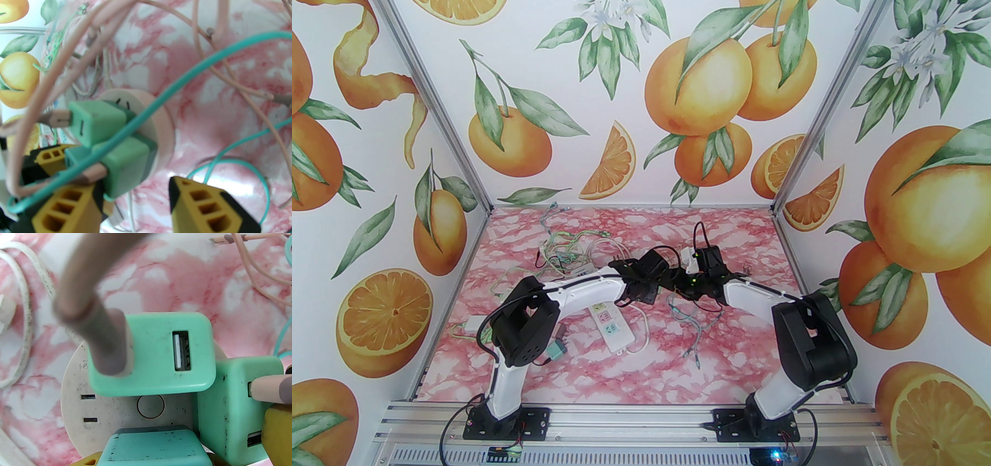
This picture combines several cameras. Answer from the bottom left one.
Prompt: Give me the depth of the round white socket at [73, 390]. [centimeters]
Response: 9.3 cm

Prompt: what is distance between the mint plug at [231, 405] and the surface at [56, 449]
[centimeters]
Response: 13.6 cm

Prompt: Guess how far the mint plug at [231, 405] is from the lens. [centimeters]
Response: 6.0 cm

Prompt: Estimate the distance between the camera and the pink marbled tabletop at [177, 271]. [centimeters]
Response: 14.1 cm

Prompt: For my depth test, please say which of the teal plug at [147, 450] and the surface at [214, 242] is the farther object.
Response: The surface at [214, 242]

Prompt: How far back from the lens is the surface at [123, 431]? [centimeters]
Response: 8.7 cm

